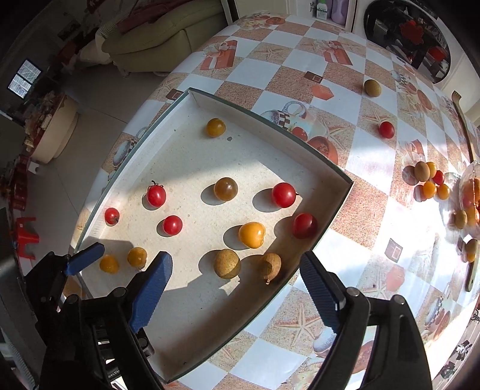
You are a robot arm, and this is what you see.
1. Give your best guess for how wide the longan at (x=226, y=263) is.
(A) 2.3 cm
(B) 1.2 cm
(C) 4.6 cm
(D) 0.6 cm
A
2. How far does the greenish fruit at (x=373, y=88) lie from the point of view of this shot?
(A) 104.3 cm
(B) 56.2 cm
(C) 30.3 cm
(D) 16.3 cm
D
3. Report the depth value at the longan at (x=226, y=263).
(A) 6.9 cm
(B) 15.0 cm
B
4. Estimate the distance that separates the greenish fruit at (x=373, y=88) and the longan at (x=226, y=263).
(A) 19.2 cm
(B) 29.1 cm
B
